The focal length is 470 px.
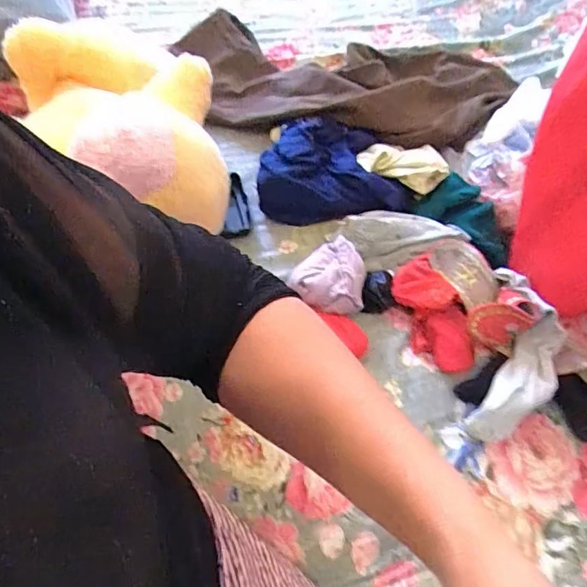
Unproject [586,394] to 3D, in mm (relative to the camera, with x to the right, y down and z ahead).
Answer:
(328, 113, 508)

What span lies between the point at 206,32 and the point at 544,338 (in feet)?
2.317

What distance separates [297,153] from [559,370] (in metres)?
0.407

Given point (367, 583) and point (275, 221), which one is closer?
point (367, 583)

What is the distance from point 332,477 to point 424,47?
83.6 centimetres

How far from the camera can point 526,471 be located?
473 mm

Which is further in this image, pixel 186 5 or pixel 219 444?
pixel 186 5

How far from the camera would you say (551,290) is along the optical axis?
542 mm

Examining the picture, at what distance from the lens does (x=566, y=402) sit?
1.654 feet

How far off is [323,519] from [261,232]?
36.9cm

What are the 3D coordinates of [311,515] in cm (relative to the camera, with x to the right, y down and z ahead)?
(1.8, 22.6, 47.1)

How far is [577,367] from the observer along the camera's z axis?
0.486 meters

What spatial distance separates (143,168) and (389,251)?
1.004 ft

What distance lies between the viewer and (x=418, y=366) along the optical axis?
1.723 ft

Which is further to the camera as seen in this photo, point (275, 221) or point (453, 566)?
point (275, 221)

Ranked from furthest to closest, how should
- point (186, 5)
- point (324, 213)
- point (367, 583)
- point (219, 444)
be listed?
point (186, 5) → point (324, 213) → point (219, 444) → point (367, 583)

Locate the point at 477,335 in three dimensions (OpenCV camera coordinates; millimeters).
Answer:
(206, 47, 513)

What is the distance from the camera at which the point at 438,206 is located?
0.604m

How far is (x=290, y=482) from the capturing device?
48.2 cm

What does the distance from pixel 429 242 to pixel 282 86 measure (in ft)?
1.207

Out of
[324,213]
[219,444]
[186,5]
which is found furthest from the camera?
[186,5]

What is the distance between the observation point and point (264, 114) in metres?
0.720

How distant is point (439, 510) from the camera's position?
8.67 inches
